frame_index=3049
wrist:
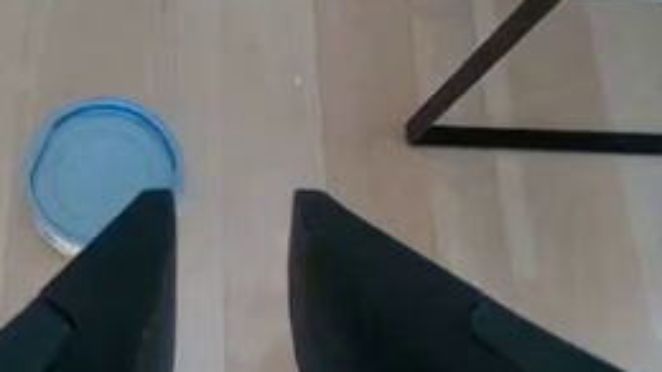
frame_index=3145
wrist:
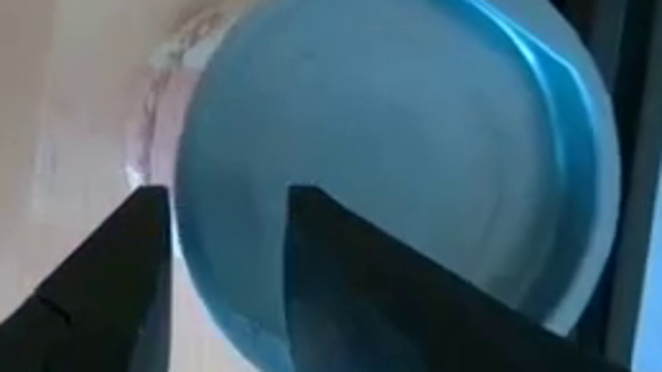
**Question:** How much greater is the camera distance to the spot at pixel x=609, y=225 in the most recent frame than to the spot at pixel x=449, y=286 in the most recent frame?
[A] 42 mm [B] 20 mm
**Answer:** [A] 42 mm

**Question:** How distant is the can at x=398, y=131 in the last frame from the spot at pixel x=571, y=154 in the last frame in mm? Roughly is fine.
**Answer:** 25 mm

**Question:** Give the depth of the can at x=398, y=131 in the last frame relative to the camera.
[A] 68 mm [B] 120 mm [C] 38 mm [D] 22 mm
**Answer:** [B] 120 mm

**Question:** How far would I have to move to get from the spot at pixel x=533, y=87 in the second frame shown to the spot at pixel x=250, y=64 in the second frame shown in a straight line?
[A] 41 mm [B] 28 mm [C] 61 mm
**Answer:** [A] 41 mm

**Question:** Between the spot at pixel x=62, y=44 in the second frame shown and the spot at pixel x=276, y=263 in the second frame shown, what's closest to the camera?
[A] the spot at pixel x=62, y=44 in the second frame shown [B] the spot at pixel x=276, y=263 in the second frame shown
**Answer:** [B] the spot at pixel x=276, y=263 in the second frame shown

